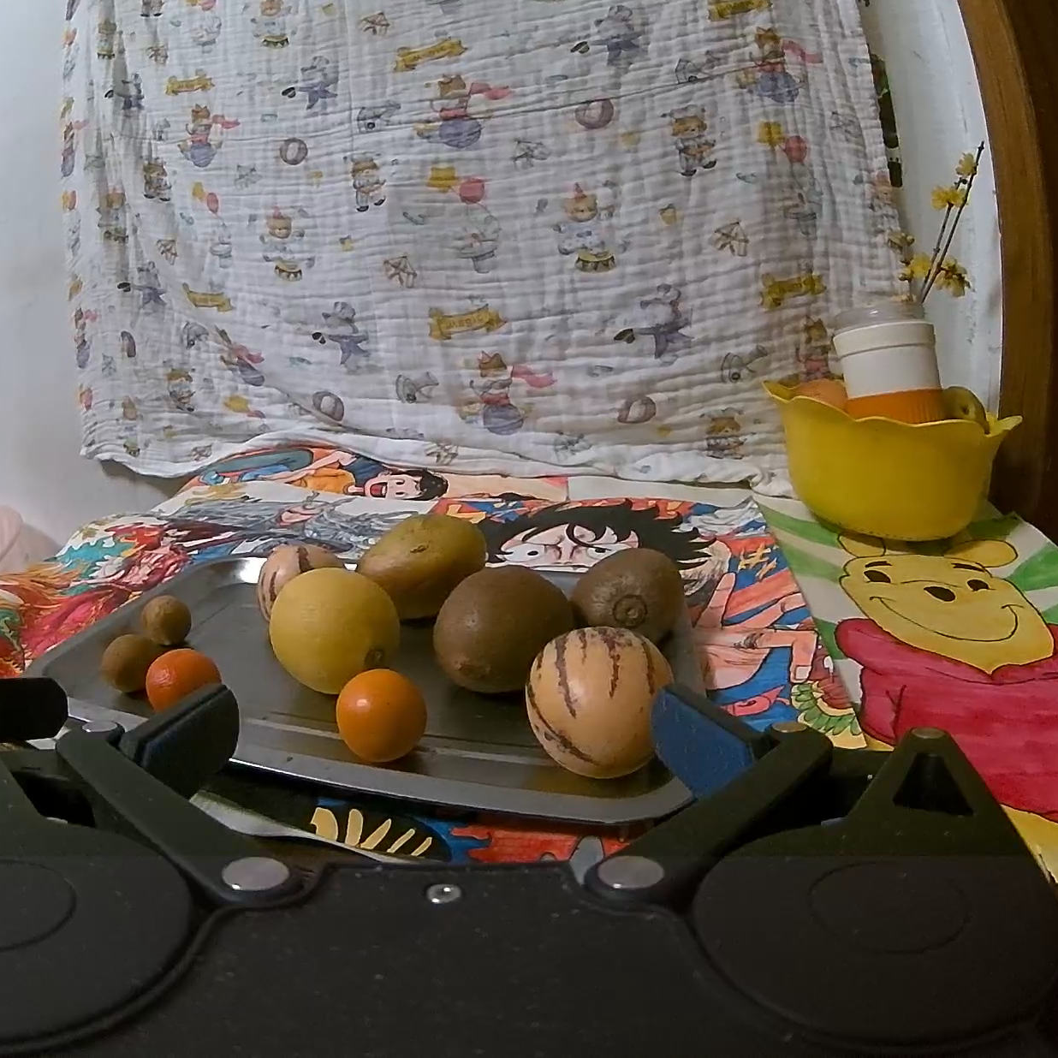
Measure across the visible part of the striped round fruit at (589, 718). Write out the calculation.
Actual size ≈ 5.0 cm
Edges: (575, 772), (613, 628)
Size in the image = √((613 - 575)² + (772 - 628)²) = 149 px
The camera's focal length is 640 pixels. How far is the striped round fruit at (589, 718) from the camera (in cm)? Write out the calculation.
Distance from the camera = focal length · actual size / size in the image = 640 · 5.0 / 149 = 21.5 cm
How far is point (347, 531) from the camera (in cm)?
49.8
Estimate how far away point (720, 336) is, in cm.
52.4
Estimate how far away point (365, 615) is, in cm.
26.2
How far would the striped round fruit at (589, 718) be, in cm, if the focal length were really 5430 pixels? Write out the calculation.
Distance from the camera = focal length · actual size / size in the image = 5430 · 5.0 / 149 = 182.2 cm
